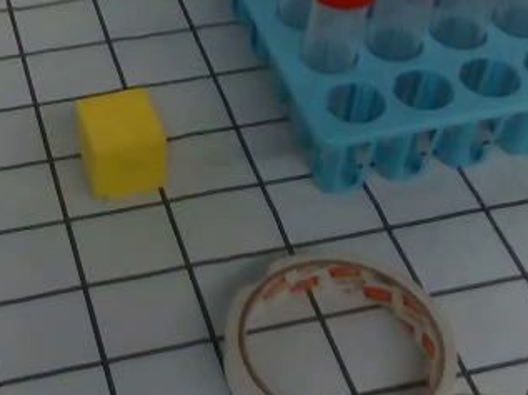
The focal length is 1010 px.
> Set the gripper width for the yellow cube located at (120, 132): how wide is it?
Approx. 4.1 centimeters
